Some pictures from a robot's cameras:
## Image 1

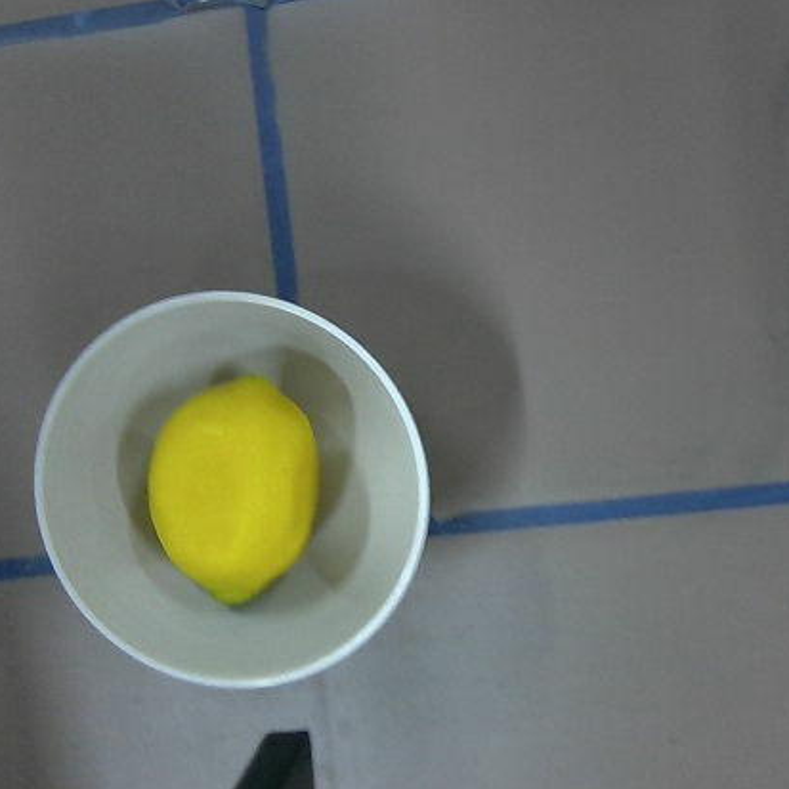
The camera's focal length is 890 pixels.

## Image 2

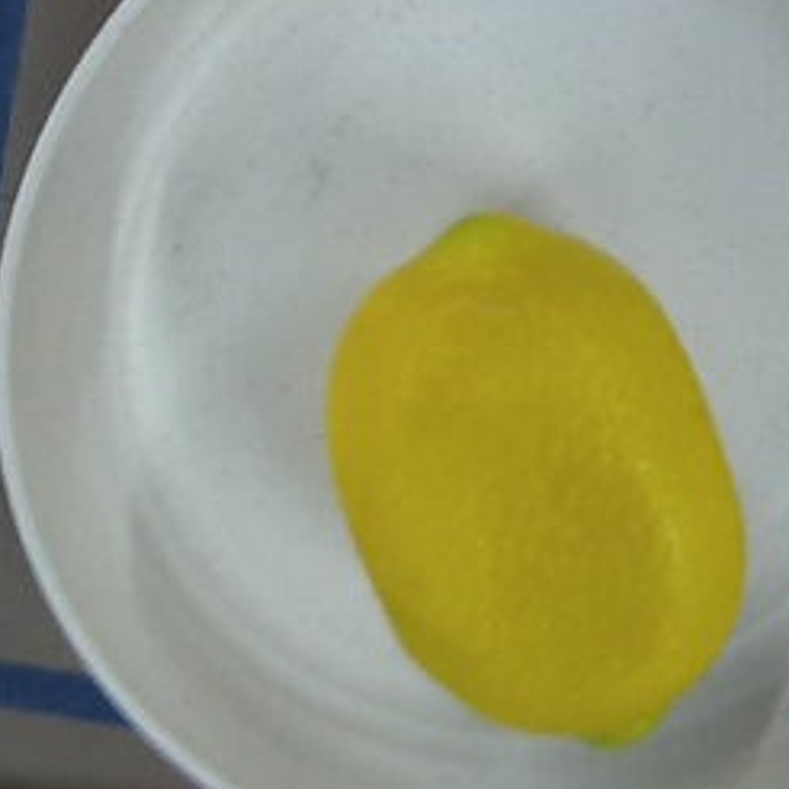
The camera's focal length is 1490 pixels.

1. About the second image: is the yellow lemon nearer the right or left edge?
right
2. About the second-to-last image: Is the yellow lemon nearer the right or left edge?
left
